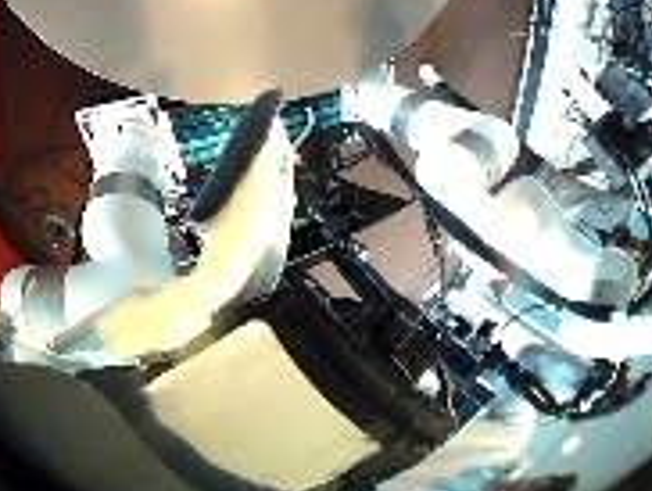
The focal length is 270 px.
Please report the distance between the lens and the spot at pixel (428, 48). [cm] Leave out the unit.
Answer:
127.0
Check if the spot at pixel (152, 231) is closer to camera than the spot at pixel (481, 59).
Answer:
yes
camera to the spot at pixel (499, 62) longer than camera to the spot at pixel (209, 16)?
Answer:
yes
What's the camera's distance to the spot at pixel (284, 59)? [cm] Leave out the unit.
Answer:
29.7
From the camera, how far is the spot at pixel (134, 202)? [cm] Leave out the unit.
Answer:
25.9
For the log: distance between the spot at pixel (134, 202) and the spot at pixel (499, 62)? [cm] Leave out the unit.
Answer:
276.9
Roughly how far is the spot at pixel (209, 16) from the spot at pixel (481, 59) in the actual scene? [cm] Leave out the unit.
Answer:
228.6
